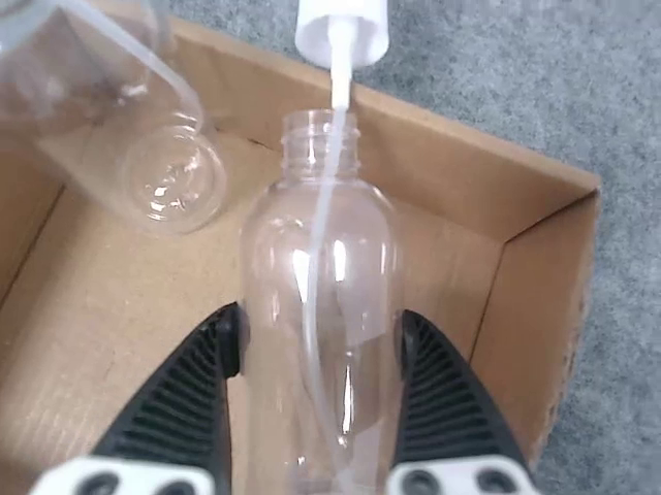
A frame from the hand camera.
Out of point (164, 417) and point (494, 250), which is closer in?
Answer: point (164, 417)
So how far away from us is point (19, 329) in this picture in centimeters? Leave out the unit.
Answer: 19.6
From the camera, how far is point (22, 381) in centimeters? Leave out the unit.
Answer: 19.2
